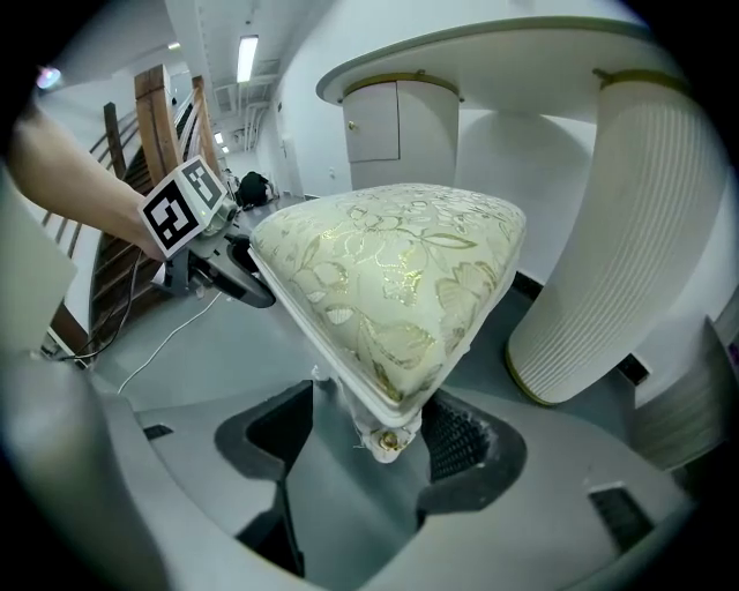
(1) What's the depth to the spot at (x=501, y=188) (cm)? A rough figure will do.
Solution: around 58 cm
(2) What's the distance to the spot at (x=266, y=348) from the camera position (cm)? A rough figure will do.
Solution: around 52 cm
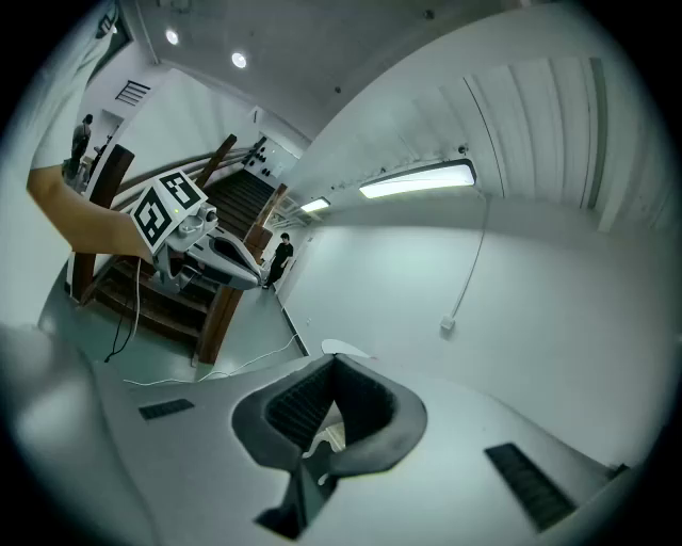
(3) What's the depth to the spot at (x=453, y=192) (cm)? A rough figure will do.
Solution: around 141 cm
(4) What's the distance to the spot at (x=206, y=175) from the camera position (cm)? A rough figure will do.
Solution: around 189 cm
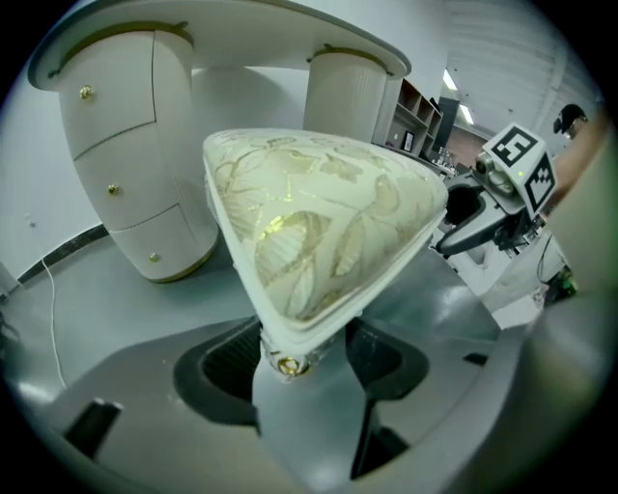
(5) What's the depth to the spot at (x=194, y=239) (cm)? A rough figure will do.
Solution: around 43 cm
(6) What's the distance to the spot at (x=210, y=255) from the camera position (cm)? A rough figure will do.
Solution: around 50 cm
